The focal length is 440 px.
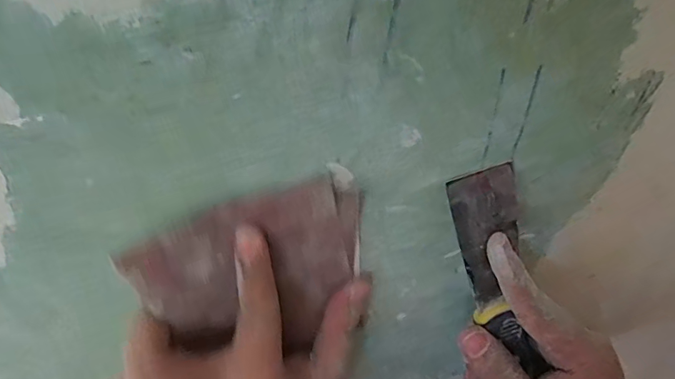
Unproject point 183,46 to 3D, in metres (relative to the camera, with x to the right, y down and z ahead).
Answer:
(-0.054, -0.051, 0.153)

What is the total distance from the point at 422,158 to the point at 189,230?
11.4 cm

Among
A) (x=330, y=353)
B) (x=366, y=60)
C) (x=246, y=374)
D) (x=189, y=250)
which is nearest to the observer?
(x=366, y=60)

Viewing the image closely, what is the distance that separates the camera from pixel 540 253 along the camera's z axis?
284mm

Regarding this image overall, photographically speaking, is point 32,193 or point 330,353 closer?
point 32,193

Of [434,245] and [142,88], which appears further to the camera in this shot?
[434,245]

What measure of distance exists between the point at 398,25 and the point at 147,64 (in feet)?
0.31

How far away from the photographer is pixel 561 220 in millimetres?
272

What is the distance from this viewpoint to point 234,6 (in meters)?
0.15

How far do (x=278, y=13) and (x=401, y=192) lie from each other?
109 mm

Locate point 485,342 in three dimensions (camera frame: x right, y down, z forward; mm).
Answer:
(84, 87, 250)

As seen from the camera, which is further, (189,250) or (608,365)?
(608,365)

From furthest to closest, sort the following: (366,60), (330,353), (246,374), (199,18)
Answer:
(330,353), (246,374), (366,60), (199,18)

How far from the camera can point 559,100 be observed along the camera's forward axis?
21.2cm

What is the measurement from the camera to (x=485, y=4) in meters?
0.17

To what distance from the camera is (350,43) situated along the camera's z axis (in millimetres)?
168

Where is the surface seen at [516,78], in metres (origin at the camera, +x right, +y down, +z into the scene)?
(0.081, -0.050, 0.197)

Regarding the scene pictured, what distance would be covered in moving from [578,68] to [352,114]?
0.356 ft

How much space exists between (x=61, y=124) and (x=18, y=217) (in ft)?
0.17

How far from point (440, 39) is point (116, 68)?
0.12m

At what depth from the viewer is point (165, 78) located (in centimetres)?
15.9

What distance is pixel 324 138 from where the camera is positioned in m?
0.20

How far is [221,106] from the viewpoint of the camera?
0.565 feet
